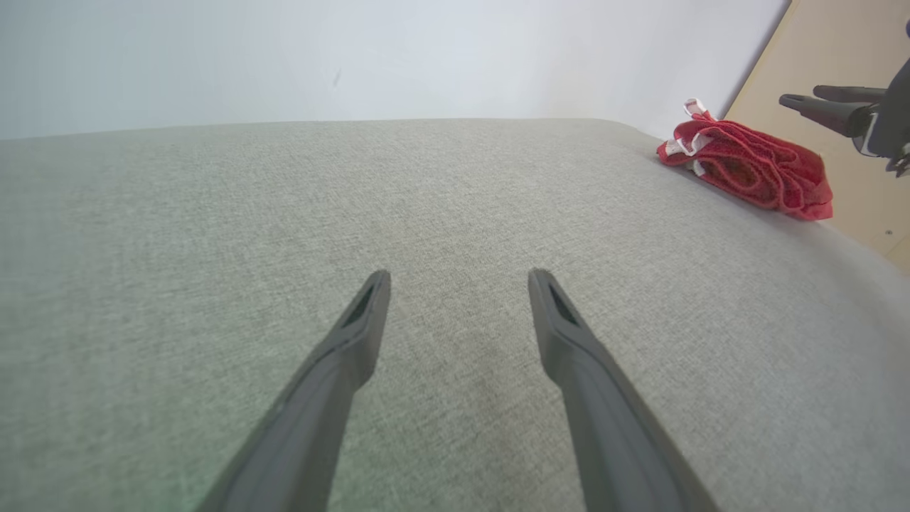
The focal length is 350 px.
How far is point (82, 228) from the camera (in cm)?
12.9
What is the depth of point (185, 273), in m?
0.121
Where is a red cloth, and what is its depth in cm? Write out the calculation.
Location: (756, 166)
Opposite edges: (739, 197), (763, 133)
Size in pixels = √((763 − 739)² + (197 − 133)²) = 68 px
True size ≈ 5.9 cm
Depth = focal length × true size / size in pixels = 350 × 5.9 / 68 = 30.4 cm
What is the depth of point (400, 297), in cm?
13.3
